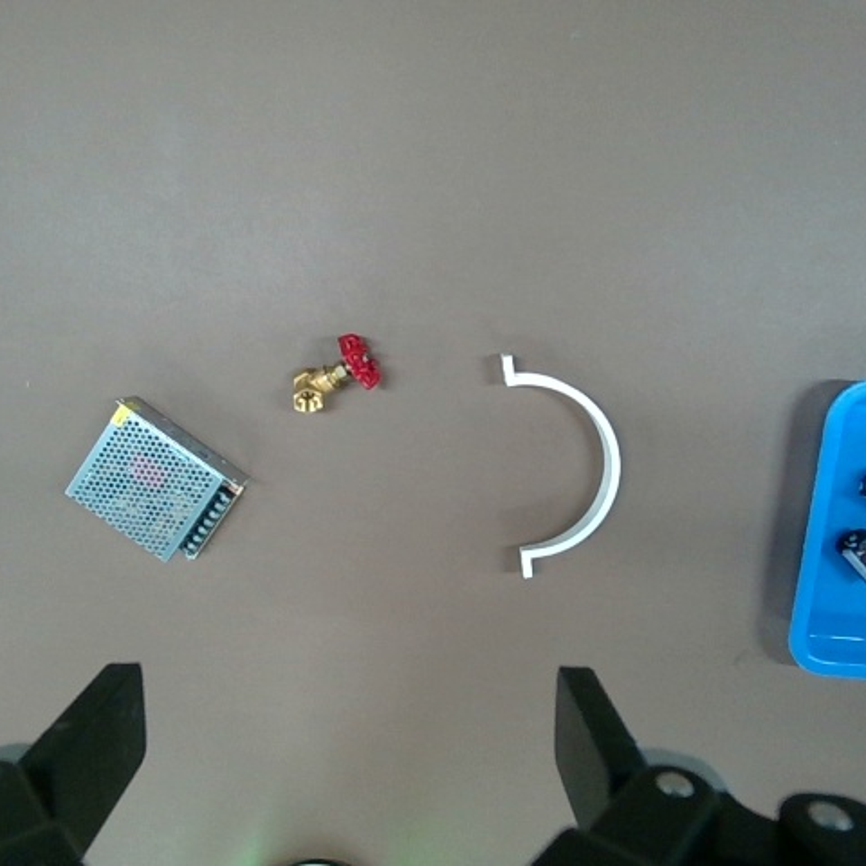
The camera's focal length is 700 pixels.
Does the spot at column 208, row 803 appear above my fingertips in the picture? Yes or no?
No.
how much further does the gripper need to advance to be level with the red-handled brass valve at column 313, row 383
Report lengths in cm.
~44.0 centimetres.
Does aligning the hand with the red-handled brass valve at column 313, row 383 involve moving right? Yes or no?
No.
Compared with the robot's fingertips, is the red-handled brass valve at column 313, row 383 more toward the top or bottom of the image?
Top.
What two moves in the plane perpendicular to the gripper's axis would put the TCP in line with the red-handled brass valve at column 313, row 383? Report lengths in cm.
Left 5.9 centimetres and up 7.3 centimetres.
